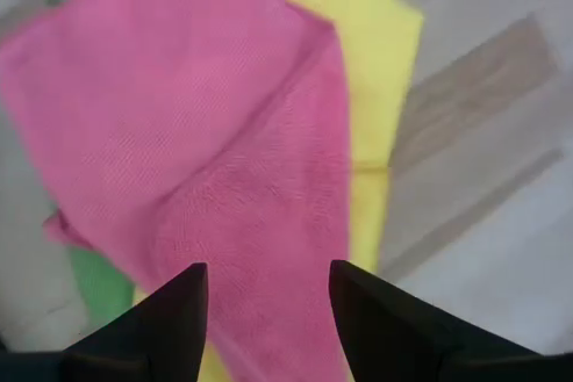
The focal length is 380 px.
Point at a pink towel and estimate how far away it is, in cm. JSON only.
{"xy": [264, 292], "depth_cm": 20.4}
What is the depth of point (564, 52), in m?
0.259
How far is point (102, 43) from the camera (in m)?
0.192
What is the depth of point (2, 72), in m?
0.177
